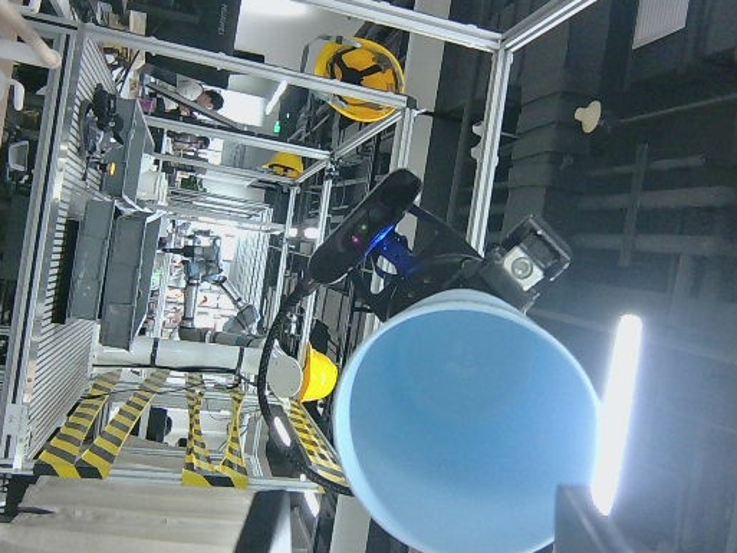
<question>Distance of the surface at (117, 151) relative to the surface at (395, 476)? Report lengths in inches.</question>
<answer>87.5 in</answer>
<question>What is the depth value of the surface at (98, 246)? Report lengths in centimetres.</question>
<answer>204.9 cm</answer>
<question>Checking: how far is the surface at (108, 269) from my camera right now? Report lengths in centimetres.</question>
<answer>209.1 cm</answer>
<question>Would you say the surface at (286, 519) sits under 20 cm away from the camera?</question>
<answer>Yes</answer>
